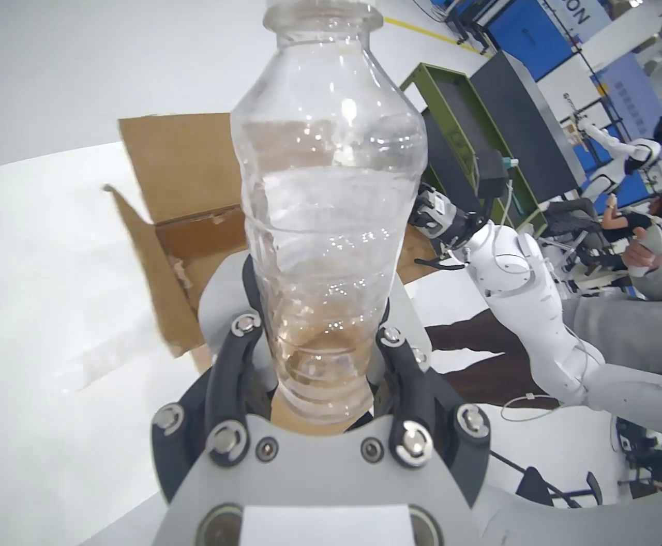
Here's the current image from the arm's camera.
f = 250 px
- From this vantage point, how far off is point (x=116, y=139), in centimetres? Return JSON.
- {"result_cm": 102.1}
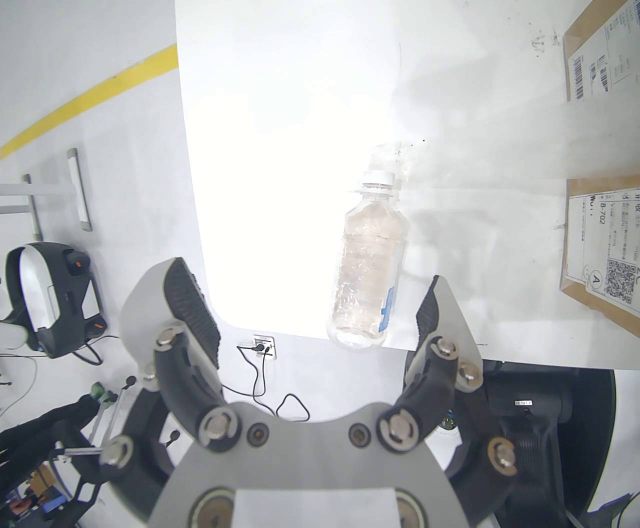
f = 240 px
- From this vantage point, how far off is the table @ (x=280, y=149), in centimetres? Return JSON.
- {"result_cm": 28.4}
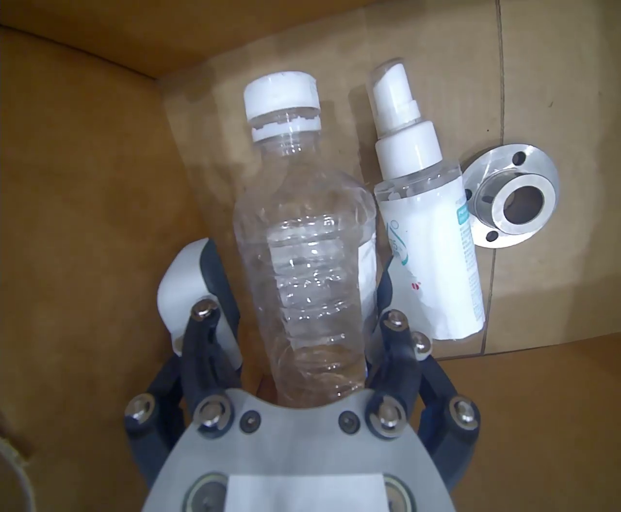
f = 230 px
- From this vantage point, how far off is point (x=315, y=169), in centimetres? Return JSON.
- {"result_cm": 8.3}
